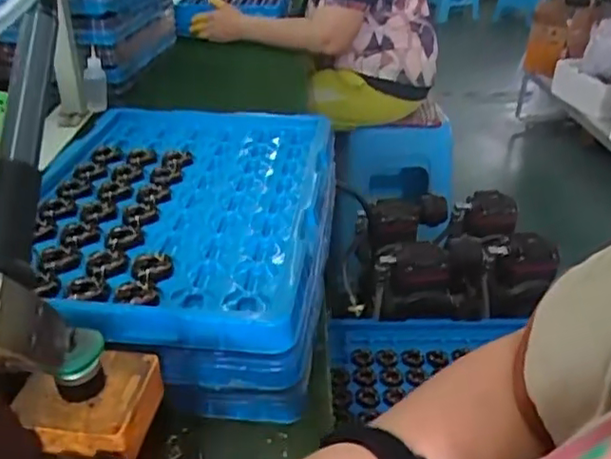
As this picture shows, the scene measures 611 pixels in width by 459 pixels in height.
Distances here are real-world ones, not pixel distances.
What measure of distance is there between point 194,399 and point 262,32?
3.481 ft

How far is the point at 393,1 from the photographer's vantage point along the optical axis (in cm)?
149.6

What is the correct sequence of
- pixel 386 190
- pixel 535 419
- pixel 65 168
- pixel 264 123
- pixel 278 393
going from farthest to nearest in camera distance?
pixel 386 190
pixel 264 123
pixel 65 168
pixel 278 393
pixel 535 419

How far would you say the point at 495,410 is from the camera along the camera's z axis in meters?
0.337

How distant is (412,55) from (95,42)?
834mm

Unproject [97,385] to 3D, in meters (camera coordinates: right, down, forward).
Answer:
(-0.130, 0.097, 0.371)

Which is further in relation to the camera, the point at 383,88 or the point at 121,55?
the point at 383,88

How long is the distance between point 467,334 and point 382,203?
29.5 centimetres

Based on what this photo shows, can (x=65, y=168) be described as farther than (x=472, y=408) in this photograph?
Yes

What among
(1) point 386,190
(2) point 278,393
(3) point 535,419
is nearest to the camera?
(3) point 535,419

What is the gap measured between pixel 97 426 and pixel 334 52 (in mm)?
1146

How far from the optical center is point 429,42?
5.003 feet

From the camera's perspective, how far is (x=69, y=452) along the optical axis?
1.162ft

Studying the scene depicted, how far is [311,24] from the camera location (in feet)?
4.090

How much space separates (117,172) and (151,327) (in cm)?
24.4

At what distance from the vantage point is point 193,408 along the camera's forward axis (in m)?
0.427

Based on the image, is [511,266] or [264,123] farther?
[511,266]

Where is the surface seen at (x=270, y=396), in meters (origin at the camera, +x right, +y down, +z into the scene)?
(-0.025, 0.118, 0.422)

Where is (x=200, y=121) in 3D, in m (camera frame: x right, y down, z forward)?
(-0.120, -0.123, 0.679)

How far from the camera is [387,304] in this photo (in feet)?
3.125

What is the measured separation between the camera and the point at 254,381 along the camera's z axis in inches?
16.17

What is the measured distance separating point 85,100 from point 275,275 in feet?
2.206

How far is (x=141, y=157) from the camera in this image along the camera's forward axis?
0.615 m
